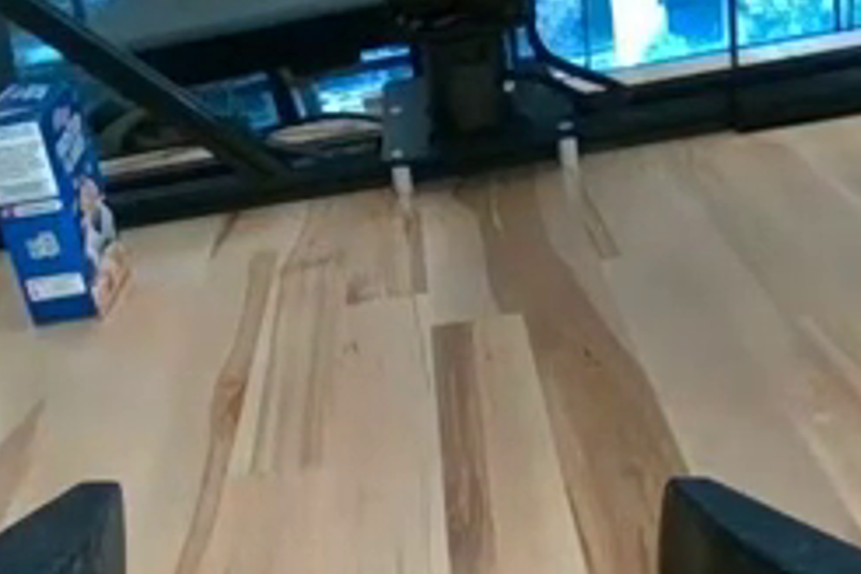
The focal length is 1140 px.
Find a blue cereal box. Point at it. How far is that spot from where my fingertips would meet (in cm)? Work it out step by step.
Where the fingertips would meet: pixel (411, 524), depth: about 10.9 cm
Blue cereal box: pixel (33, 131), depth: about 59.7 cm
Forward = object depth - fingertip depth = 59.7 - 10.9 = 48.8 cm
Right of the fingertips: about -15.1 cm
Down from the fingertips: about -12.3 cm
Total distance = sqrt(forward^2 + right^2 + down^2) = sqrt(48.8^2 + (-15.1)^2 + (-12.3)^2) = 52.5 cm
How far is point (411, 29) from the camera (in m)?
0.718
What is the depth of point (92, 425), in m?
0.532
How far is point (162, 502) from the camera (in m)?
0.460
